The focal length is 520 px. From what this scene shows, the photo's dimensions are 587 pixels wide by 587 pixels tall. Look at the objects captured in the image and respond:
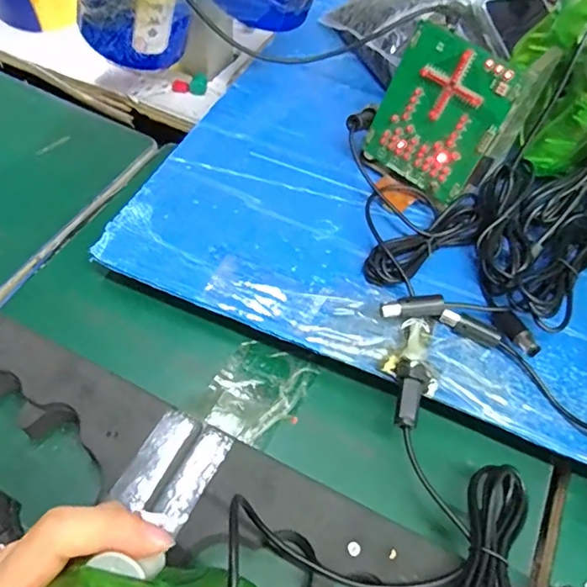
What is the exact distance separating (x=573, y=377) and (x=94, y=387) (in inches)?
12.15

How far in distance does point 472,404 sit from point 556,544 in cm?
9.6

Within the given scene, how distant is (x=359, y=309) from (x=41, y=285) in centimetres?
24.2

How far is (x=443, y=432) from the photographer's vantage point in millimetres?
350

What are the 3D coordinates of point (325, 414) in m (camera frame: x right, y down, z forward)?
(0.022, 0.083, 0.353)

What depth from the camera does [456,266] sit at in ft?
1.264

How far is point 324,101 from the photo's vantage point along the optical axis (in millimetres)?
488

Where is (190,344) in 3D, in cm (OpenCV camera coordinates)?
(-7.5, 3.7, 37.8)

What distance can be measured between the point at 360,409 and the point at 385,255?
0.359 feet

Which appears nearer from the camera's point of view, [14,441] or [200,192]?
[14,441]

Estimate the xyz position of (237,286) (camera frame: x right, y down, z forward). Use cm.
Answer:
(-4.0, -0.5, 36.4)

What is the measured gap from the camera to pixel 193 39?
0.504m

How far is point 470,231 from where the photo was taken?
0.391 m

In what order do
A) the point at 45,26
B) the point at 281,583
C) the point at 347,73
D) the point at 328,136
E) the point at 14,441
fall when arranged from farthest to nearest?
1. the point at 45,26
2. the point at 347,73
3. the point at 328,136
4. the point at 14,441
5. the point at 281,583

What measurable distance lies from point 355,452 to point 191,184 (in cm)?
24.2

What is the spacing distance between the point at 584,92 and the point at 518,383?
204 mm

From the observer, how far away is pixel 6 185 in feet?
1.488

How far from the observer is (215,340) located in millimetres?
380

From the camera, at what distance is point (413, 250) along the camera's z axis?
1.230 ft

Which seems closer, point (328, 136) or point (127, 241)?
point (127, 241)

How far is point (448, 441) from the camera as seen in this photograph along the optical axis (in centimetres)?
34.7

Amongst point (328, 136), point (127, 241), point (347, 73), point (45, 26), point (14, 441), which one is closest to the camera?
point (14, 441)

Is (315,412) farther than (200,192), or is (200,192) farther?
(200,192)
